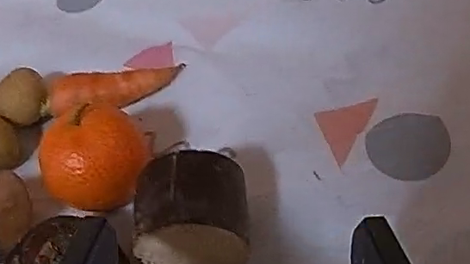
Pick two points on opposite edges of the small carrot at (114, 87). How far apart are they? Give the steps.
Physical span ≈ 5.4 cm
Edges: (48, 97), (173, 79)
Span in pixels = √((173 − 48)² + (97 − 79)²) = 126 px
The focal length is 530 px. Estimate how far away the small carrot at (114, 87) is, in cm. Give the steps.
Depth = focal length × physical span / span in pixels = 530 × 5.4 / 126 = 22.7 cm
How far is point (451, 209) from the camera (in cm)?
15.7
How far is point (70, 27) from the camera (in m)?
0.272
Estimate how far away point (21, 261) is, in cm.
15.0
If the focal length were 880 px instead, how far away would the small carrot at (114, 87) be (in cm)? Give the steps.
Depth = focal length × physical span / span in pixels = 880 × 5.4 / 126 = 37.7 cm
